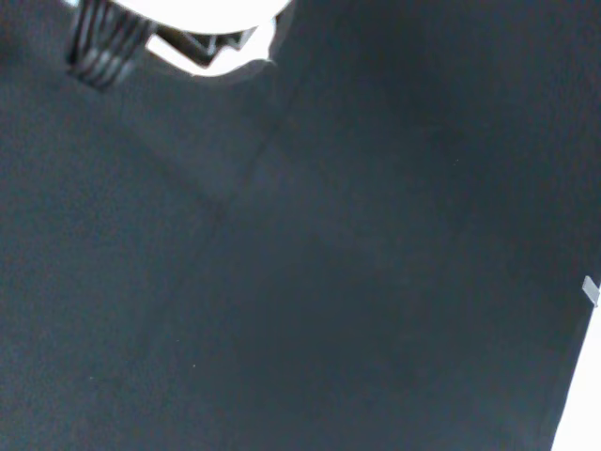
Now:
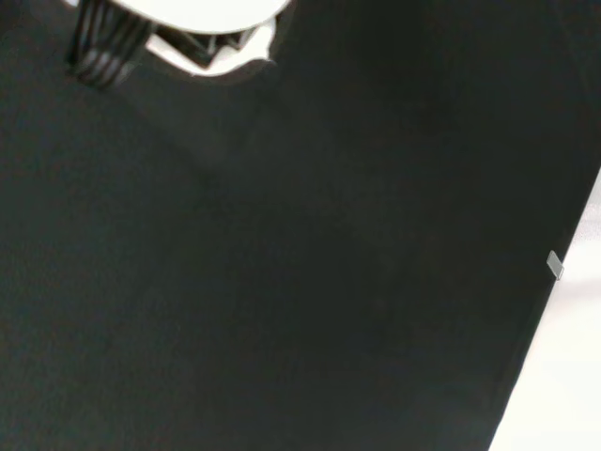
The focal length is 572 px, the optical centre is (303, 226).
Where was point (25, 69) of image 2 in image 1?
[28, 103]
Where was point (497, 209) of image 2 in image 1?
[523, 234]
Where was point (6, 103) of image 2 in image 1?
[8, 138]
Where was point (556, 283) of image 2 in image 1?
[594, 310]
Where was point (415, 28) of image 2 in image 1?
[422, 53]
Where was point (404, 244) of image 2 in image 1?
[428, 273]
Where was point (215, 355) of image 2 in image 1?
[234, 395]
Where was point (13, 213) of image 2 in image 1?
[18, 249]
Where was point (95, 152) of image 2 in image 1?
[101, 185]
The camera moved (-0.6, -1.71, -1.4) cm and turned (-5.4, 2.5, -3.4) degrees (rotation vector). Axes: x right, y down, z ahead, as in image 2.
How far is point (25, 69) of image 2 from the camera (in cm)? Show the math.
Match in image 1: (28, 103)
Lens distortion: small
Corrected for the turn = (28, 103) rotated by (5.4, -2.5, 3.4) degrees = (-2, 24)
Parallax in y = 24 - 69 = -45 px
Pixels from centre = 24 - 226 = -202 px
Depth = (focal length * move down - pixels from centre * move ahead) / parallax = (572 * (-1.71) - (-202) * (-1.4)) / (-45) = (-978.12 - 282.8) / (-45) = -1260.92 / (-45) = 28.0 cm
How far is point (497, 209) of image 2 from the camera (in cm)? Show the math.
Match in image 1: (523, 234)
Lens distortion: small
Corrected for the turn = (523, 234) rotated by (5.4, -2.5, 3.4) degrees = (496, 192)
Parallax in y = 192 - 209 = -17 px
Pixels from centre = 192 - 226 = -34 px
Depth = (focal length * move down - pixels from centre * move ahead) / parallax = (572 * (-1.71) - (-34) * (-1.4)) / (-17) = (-978.12 - 47.6) / (-17) = -1025.72 / (-17) = 60.3 cm
